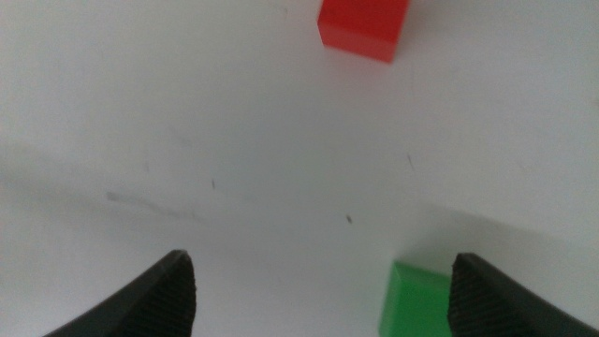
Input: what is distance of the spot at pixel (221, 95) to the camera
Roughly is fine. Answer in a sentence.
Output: The camera is separated from the spot at pixel (221, 95) by 0.31m.
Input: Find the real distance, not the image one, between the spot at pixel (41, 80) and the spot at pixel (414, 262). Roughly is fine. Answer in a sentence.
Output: The straight-line distance between the spot at pixel (41, 80) and the spot at pixel (414, 262) is 0.31m.
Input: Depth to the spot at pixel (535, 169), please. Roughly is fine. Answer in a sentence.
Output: Measured from the camera, the spot at pixel (535, 169) is 0.29m away.
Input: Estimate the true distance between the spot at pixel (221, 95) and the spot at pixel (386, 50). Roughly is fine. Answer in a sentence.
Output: The segment joining the spot at pixel (221, 95) and the spot at pixel (386, 50) has a length of 0.12m.
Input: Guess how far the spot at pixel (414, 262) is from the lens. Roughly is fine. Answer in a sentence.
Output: The camera depth at the spot at pixel (414, 262) is 0.30m.
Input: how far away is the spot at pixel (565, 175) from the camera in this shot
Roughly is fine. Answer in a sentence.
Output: The distance from the camera to the spot at pixel (565, 175) is 0.28m.
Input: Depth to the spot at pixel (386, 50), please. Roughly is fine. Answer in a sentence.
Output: In this image, the depth of the spot at pixel (386, 50) is roughly 0.27m.
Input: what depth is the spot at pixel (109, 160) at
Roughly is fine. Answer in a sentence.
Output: Along the camera's viewing axis, the spot at pixel (109, 160) is 0.32m out.
